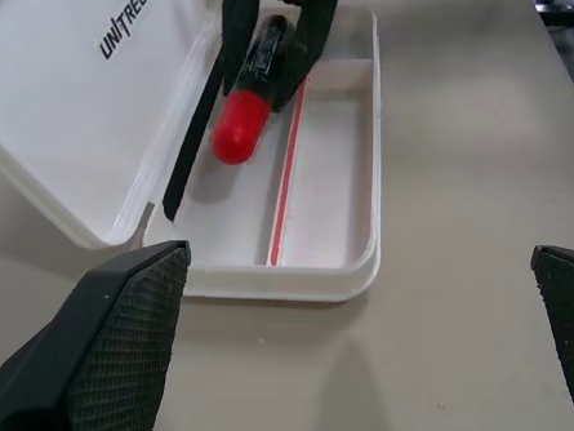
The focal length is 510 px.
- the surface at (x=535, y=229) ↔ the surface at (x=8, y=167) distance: 18.4 centimetres
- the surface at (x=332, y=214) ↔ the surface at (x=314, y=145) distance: 4.6 centimetres
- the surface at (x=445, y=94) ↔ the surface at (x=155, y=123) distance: 14.6 centimetres
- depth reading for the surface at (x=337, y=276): 16.6 centimetres
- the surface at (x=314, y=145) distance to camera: 24.2 centimetres
